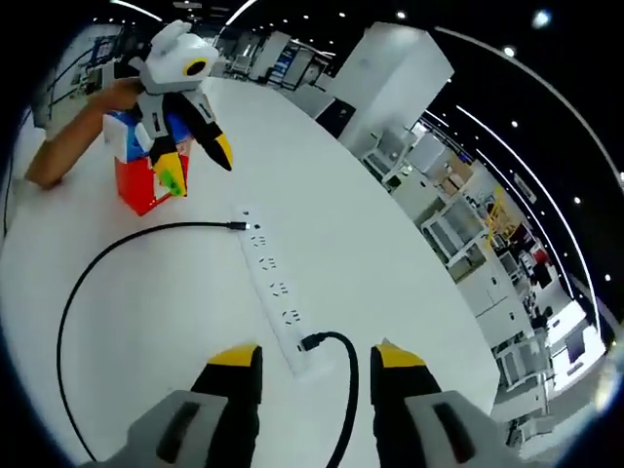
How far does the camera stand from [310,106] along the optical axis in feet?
4.160

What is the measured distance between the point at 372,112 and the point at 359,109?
183 mm

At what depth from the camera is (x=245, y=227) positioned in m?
0.300

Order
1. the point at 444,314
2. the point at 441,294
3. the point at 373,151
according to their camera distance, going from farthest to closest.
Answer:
1. the point at 373,151
2. the point at 441,294
3. the point at 444,314

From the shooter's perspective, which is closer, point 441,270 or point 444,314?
point 444,314

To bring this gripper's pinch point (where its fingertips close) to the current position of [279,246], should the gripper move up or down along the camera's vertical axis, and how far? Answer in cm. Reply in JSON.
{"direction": "up", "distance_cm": 5.5}

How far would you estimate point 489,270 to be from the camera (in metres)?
1.364

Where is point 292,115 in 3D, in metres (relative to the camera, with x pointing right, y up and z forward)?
(-0.109, 0.664, 0.895)

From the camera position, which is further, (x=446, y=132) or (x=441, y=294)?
(x=446, y=132)

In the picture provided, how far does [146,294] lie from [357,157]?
9.448 ft

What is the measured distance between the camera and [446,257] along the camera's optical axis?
1.676m

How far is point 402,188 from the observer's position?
6.519ft

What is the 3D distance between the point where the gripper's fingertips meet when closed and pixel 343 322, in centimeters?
17.1

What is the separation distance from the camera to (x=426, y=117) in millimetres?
4294

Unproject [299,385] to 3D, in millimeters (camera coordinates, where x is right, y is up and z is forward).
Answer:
(-17, -161, 198)

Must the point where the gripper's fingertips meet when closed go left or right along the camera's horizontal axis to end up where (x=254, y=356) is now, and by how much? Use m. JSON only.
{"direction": "left", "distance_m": 0.041}

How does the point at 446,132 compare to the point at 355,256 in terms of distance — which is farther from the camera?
the point at 446,132

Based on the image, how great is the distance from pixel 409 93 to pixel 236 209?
2.906 m

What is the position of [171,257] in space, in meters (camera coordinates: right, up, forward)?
(-0.184, -0.015, 0.218)

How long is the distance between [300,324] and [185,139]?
30.1 cm

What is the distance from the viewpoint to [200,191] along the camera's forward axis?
0.309 m

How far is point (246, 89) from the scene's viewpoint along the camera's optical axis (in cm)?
96.7

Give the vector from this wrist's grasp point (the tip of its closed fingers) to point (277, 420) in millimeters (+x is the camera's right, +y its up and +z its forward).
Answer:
(-51, -132, 31)

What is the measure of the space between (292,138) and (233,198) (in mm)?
430

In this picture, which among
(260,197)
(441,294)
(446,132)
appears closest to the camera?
(260,197)

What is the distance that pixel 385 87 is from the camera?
1840mm

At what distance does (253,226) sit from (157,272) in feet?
0.544
